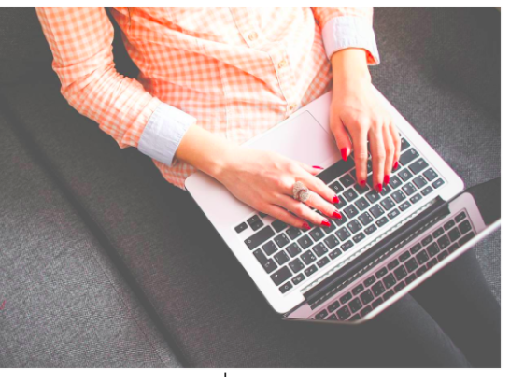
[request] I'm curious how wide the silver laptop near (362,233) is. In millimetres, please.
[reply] 320 millimetres
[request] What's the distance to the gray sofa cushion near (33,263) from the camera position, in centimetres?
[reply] 77.2 centimetres
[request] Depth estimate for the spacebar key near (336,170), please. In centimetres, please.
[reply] 71.6 centimetres
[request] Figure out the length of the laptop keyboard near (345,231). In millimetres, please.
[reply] 271 millimetres
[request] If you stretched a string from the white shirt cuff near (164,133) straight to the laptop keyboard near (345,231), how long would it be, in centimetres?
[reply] 29.1 centimetres
